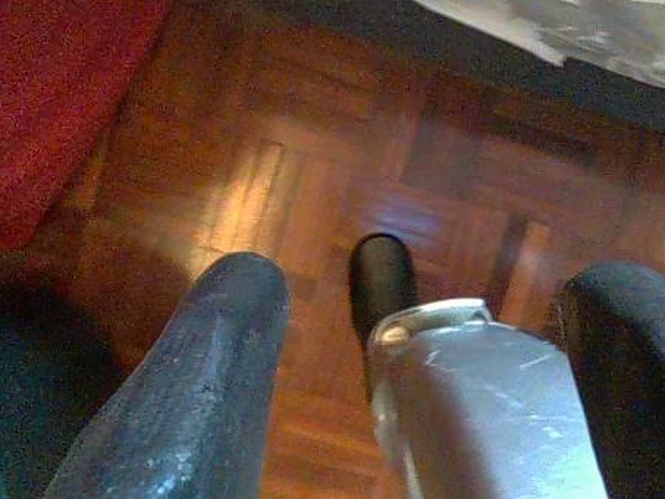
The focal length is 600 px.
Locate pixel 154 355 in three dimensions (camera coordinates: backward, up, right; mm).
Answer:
(-70, -12, -20)

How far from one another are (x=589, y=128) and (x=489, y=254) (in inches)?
6.84

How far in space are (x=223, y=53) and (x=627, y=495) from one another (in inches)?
25.00

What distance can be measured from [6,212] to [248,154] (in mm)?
235

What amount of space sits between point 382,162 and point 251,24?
0.654 feet

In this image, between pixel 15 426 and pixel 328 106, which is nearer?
pixel 15 426

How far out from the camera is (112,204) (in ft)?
2.205

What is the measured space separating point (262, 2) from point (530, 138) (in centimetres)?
31.3

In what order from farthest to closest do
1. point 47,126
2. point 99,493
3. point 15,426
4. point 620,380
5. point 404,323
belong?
1. point 47,126
2. point 15,426
3. point 404,323
4. point 620,380
5. point 99,493

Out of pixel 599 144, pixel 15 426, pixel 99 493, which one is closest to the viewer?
pixel 99 493

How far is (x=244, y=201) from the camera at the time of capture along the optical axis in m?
0.662

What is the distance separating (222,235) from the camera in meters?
0.669

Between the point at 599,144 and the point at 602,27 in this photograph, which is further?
the point at 599,144

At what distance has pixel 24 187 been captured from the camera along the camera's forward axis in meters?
0.542

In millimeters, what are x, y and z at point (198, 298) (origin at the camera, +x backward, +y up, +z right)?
(-82, -7, -18)

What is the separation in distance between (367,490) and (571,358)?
644mm

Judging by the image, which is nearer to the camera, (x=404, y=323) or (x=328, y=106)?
(x=404, y=323)

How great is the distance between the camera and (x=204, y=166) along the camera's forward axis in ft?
2.166

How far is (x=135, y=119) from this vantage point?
0.657 m

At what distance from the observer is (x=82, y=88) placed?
53.3cm

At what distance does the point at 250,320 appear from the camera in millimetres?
78

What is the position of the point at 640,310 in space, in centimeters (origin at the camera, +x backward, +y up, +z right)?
(-7.6, -0.8, 4.1)

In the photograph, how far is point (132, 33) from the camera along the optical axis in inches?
21.79
